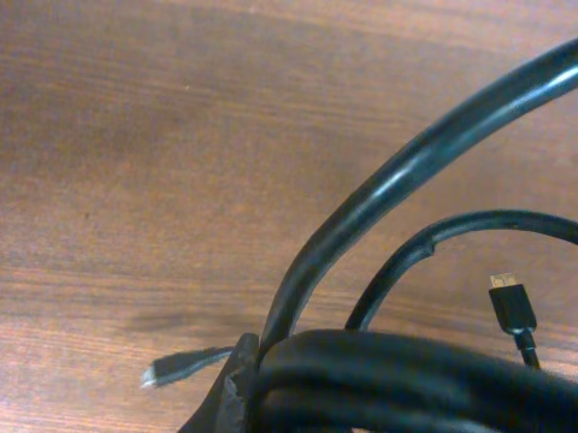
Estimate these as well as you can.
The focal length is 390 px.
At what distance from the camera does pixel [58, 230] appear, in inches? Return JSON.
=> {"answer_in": 10.6}
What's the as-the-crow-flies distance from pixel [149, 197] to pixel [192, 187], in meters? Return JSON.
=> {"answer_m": 0.032}
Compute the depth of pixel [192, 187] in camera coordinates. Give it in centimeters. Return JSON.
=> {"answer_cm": 29.1}
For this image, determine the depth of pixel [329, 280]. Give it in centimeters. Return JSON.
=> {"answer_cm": 28.2}
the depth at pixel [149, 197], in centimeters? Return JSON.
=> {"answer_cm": 28.5}
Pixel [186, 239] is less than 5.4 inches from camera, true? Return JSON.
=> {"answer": false}
